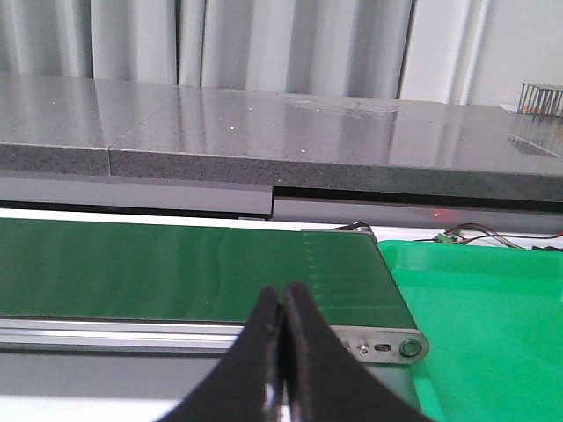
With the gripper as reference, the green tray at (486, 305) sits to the right.
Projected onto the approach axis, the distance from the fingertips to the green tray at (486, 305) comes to 11.9 in.
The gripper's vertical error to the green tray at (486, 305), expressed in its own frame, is 7.8 in down.
